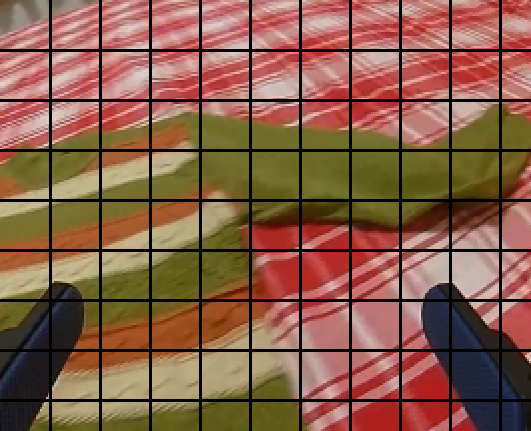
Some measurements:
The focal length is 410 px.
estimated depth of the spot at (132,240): 336 mm.
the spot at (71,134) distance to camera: 508 mm.
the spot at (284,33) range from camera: 641 mm.
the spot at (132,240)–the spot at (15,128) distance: 396 mm.
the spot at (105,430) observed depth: 224 mm.
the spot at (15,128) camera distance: 557 mm.
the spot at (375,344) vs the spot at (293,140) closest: The spot at (375,344).
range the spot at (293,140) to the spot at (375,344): 221 mm.
